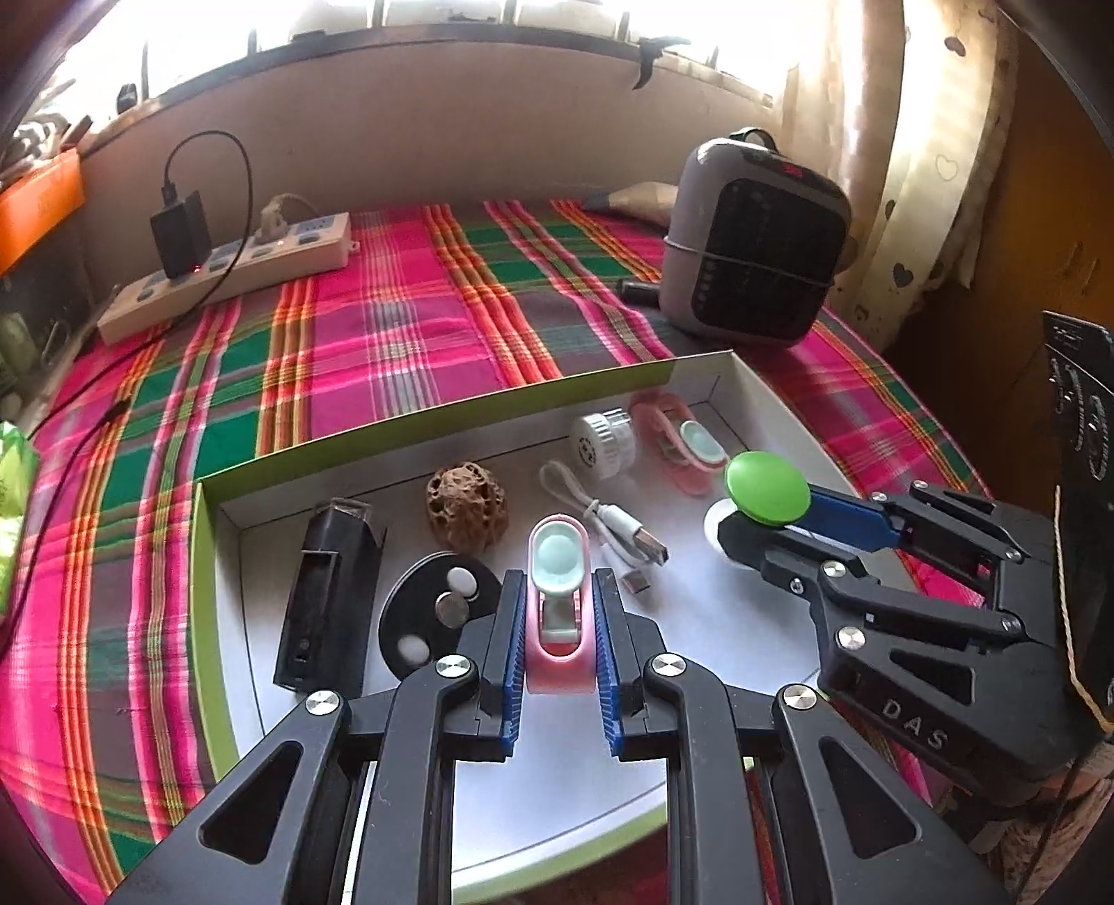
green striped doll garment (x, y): no green striped doll garment in this image
power strip (x, y): column 235, row 280
black case in frame: true
depth of the walnut: 135 mm
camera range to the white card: not found
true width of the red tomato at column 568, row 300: can't see any red tomato
the white cap at column 604, row 445 depth value: 160 mm
